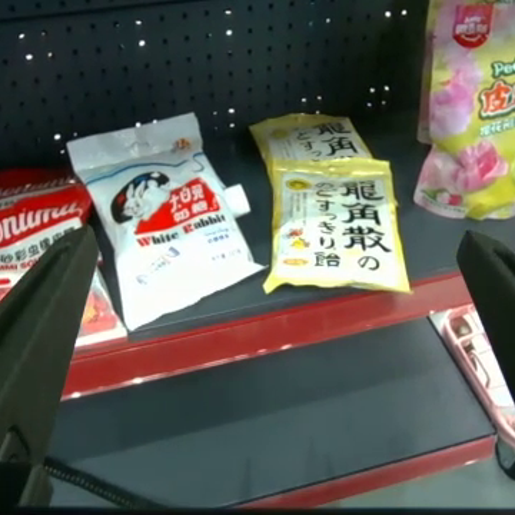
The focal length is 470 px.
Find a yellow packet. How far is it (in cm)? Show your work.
Pixel: (336, 251)
Endpoints: (273, 226), (396, 225)
Size in the image = √((396 − 273)² + (226 − 225)²) = 123 px
Physical size ≈ 12.2 cm
Depth = focal length × physical size / size in the image = 470 × 12.2 / 123 = 46.6 cm
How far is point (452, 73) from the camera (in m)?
0.42
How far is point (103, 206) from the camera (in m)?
0.45
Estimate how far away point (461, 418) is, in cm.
76.4
